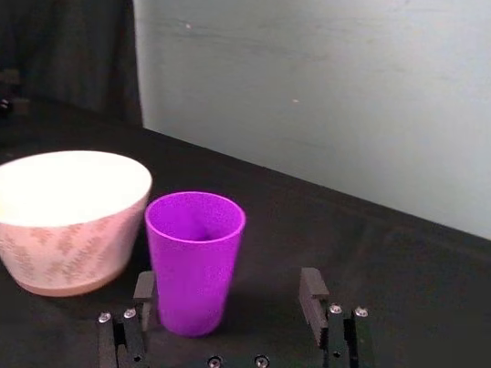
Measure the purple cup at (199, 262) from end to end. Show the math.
True span ≈ 9.8 cm
Edges: (192, 192), (207, 333)
Span in pixels = √((207 − 192)² + (333 − 192)²) = 142 px
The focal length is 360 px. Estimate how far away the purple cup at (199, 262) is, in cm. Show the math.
Distance = focal length × true span / span in pixels = 360 × 9.8 / 142 = 24.8 cm
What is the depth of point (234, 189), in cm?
45.5
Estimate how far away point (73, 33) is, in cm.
93.7
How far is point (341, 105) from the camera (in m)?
0.72
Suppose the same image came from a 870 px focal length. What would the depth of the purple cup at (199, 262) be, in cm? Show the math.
Distance = focal length × true span / span in pixels = 870 × 9.8 / 142 = 60.0 cm
